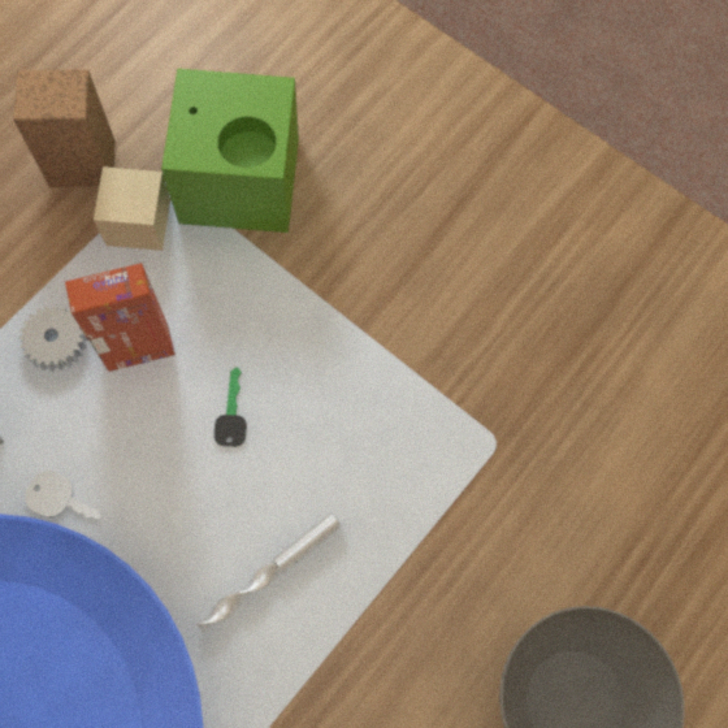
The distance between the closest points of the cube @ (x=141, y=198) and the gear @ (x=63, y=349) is 0.054 metres.
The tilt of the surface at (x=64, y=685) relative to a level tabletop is 0°.
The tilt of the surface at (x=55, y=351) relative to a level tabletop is 0°.
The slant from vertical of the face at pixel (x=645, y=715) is 36°.
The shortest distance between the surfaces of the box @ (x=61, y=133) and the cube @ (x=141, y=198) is 0.007 metres.
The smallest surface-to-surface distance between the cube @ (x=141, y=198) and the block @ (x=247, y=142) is 0.008 metres.
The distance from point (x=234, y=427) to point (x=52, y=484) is 0.118 metres.
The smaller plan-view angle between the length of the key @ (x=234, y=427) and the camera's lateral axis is 87°.
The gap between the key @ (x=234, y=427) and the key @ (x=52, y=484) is 0.083 metres.
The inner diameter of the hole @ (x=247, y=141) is 0.037 metres.
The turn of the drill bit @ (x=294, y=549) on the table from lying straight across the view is 39°.
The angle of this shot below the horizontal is 71°.
